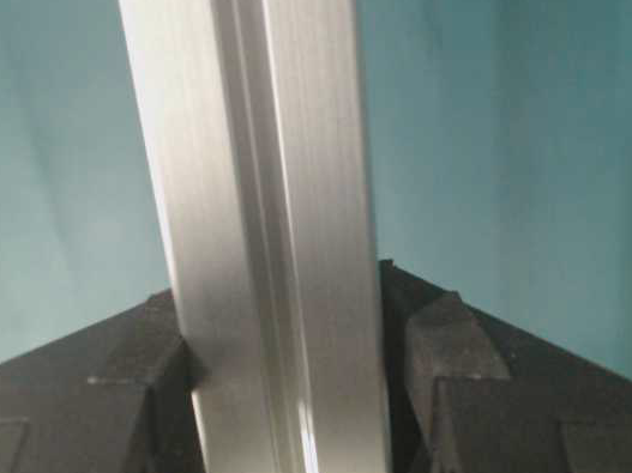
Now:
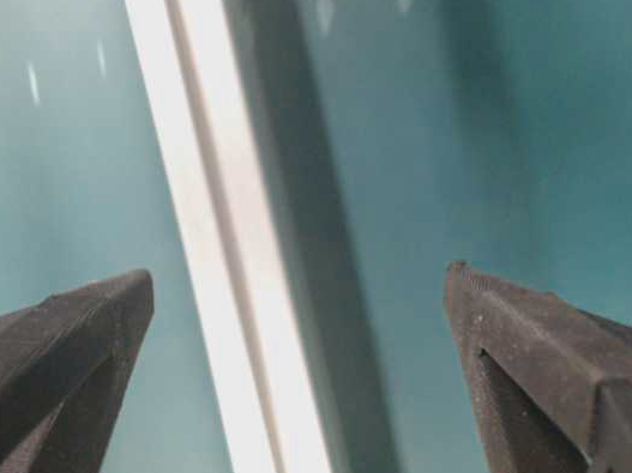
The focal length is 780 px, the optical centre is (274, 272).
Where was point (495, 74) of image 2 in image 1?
out of view
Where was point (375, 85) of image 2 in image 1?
out of view
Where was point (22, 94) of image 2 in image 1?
out of view
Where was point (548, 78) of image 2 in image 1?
out of view
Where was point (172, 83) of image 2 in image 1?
out of view
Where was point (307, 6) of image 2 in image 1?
out of view
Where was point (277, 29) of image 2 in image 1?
out of view
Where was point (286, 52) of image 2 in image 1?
out of view
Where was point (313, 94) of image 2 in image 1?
out of view
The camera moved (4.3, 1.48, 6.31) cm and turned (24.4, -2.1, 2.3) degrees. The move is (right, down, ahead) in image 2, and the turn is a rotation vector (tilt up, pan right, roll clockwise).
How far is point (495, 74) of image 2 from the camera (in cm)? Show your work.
Match in image 1: out of view, so can't triangulate
Estimated depth ≈ 28.7 cm
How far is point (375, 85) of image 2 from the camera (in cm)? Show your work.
Match in image 1: out of view, so can't triangulate
Estimated depth ≈ 29.5 cm
